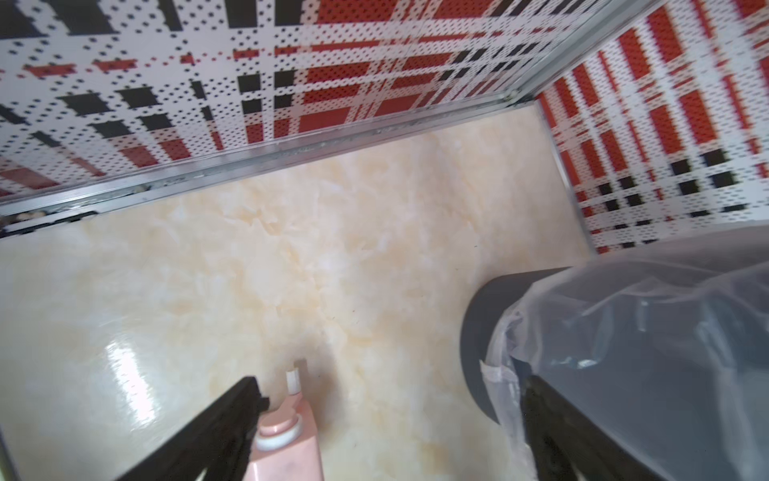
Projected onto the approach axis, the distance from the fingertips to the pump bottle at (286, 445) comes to 2 in.
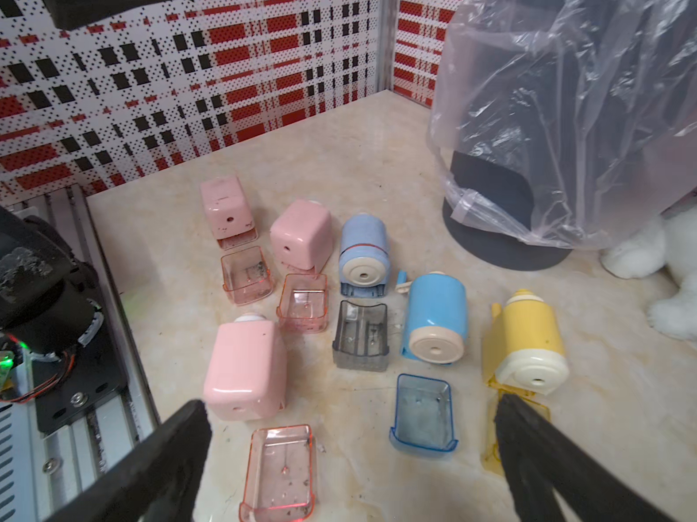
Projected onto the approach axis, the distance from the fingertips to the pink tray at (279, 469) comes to 4 in.
